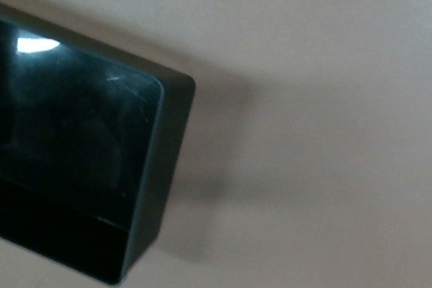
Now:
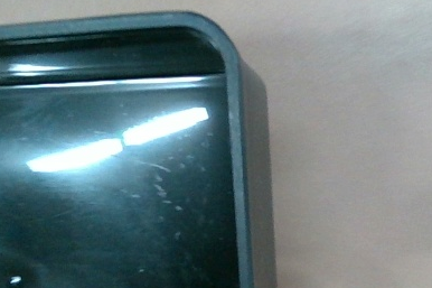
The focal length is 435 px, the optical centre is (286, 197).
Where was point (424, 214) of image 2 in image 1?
[277, 157]
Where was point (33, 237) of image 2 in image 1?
[93, 110]
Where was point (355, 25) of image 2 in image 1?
[261, 53]
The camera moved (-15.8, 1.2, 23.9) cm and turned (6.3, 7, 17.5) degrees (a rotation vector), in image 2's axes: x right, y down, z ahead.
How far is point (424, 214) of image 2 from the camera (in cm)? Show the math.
In image 1: (277, 157)
Lens distortion: small
Without the rotation = (277, 157) rotated by (-6.3, -7, -17.5) degrees = (220, 217)
Shift in x = 220 - 424 = -204 px
Pixels from centre = 220 - 286 = -66 px
Depth = (focal length * move right - pixels from centre * move ahead) / shift = (435 * (-15.8) - (-66) * 23.9) / (-204) = (-6873 - (-1577.4)) / (-204) = -5295.6 / (-204) = 26.0 cm
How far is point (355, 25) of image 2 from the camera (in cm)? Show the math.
In image 1: (261, 53)
Lens distortion: small
Without the rotation = (261, 53) rotated by (-6.3, -7, -17.5) degrees = (174, 123)
Shift in x = 174 - 355 = -181 px
Pixels from centre = 174 - 286 = -112 px
Depth = (focal length * move right - pixels from centre * move ahead) / shift = (435 * (-15.8) - (-112) * 23.9) / (-181) = (-6873 - (-2676.8)) / (-181) = -4196.2 / (-181) = 23.2 cm
